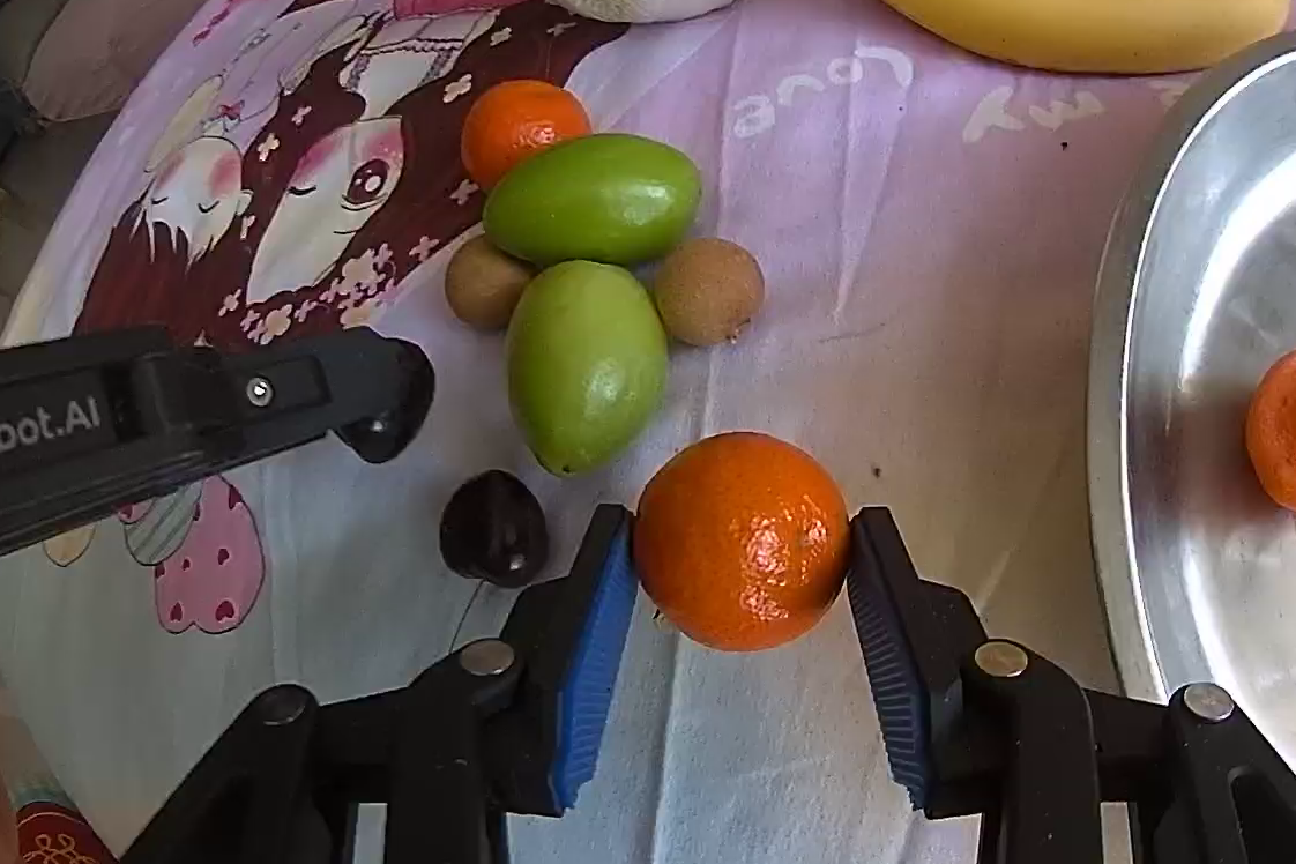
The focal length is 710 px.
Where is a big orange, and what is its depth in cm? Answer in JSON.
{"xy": [743, 526], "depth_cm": 10.6}
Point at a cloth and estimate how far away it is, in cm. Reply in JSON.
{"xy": [923, 198], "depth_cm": 17.7}
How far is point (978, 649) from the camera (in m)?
0.08
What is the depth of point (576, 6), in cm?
22.0
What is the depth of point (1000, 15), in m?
0.18
